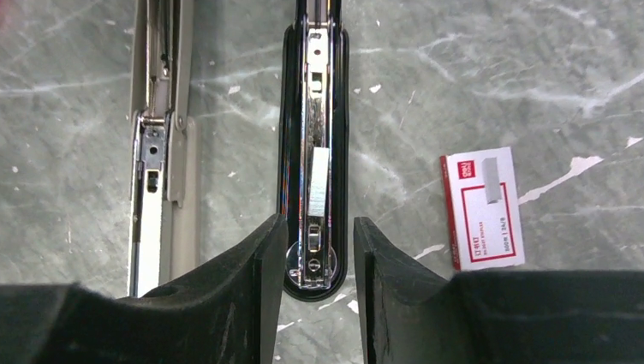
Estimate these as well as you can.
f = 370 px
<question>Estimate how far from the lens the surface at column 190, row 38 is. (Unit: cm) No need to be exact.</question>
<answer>about 21 cm</answer>
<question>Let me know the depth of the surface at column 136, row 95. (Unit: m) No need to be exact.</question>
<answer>about 0.19 m</answer>
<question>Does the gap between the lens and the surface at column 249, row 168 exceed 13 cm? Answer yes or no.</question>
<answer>yes</answer>
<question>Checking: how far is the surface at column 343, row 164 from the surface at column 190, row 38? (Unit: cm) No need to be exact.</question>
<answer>about 11 cm</answer>
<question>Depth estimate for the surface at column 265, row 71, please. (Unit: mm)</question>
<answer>about 217 mm</answer>
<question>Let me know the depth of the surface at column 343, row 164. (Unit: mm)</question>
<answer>about 210 mm</answer>
